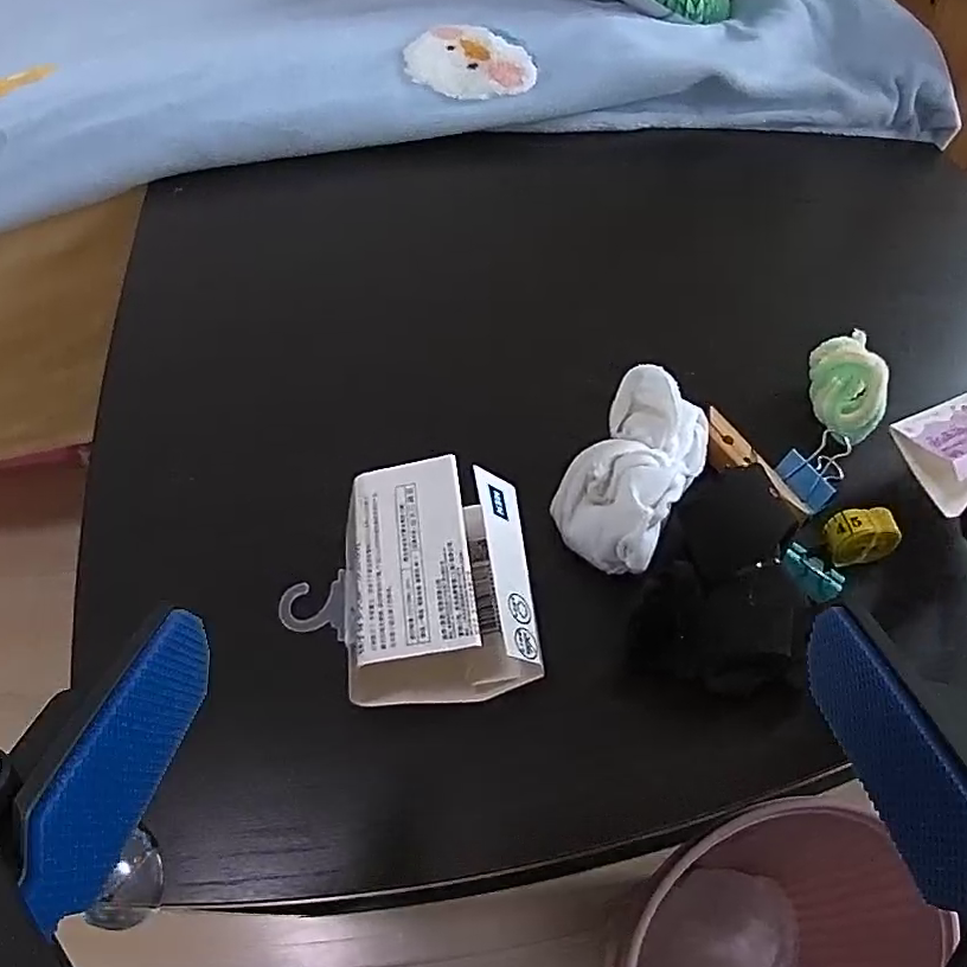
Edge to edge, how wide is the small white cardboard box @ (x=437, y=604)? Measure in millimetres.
53 millimetres
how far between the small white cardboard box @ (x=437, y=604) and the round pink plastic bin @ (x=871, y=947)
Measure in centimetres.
43.1 centimetres
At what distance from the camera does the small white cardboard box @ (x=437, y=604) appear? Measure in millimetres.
194 millimetres
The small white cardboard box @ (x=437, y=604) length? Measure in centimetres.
7.4 centimetres
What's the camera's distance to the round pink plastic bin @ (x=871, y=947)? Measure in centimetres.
34.5 centimetres
